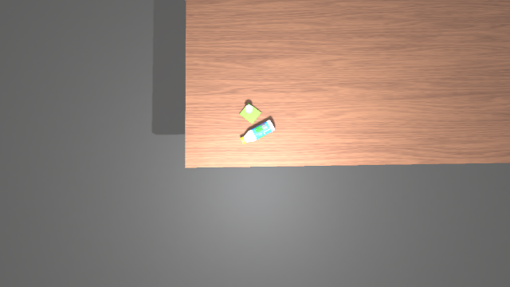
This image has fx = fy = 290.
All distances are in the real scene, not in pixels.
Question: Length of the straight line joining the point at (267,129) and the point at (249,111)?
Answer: 0.105 meters

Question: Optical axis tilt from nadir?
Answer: 5 degrees

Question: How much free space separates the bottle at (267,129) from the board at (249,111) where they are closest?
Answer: 0.022 meters

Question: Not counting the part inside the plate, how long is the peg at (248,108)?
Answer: 0.032 meters

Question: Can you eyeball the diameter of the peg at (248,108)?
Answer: 0.030 meters

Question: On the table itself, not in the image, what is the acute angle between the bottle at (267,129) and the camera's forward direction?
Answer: 62 degrees

